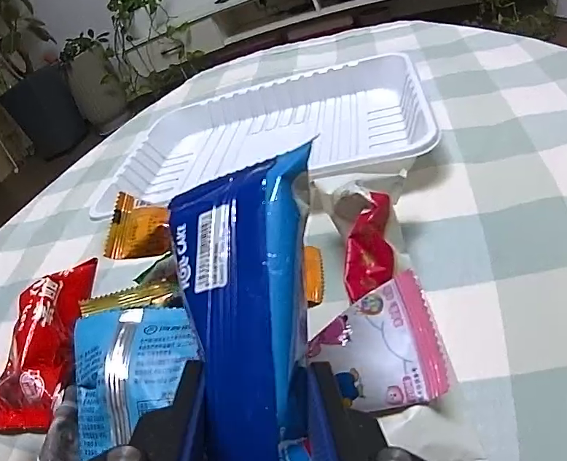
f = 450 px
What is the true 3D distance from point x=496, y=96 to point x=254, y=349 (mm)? 325 millimeters
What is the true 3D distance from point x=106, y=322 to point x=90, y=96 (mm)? 2379 millimeters
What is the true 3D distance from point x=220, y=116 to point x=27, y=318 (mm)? 298 millimeters
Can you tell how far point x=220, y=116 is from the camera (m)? 0.46 meters
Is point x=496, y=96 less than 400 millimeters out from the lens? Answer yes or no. yes
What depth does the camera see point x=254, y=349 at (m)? 0.10 meters
